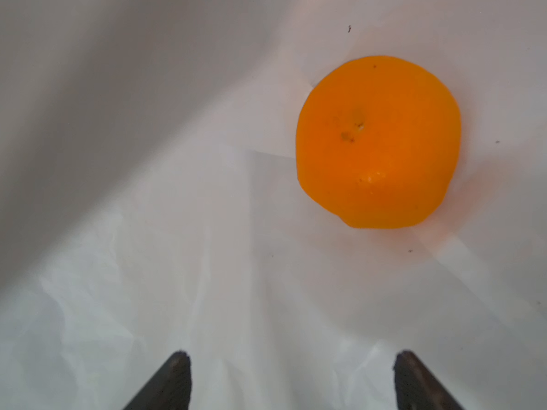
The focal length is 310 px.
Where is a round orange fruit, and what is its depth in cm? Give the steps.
Pixel: (377, 142)
Opposite edges: (295, 139), (460, 145)
Apparent span = sqrt((460 - 295)**2 + (145 - 139)**2) = 165 px
Real span ~ 6.9 cm
Depth = focal length * real span / apparent span = 310 * 6.9 / 165 = 13.0 cm
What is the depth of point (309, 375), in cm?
16.6
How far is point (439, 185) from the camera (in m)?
0.124
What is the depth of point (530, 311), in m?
0.119
